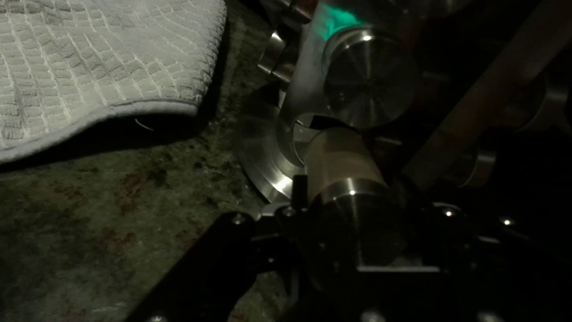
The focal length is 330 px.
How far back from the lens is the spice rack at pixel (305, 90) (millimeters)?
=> 206 mm, roughly.
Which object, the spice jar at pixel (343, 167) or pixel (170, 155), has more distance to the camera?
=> It's pixel (170, 155).
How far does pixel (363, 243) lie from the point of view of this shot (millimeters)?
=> Depth: 129 mm.
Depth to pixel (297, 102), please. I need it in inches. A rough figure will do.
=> The camera is 9 in from pixel (297, 102).
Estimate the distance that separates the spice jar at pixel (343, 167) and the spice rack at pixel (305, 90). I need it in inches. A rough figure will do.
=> 3 in
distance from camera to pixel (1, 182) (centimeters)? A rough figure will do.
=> Around 20 cm.
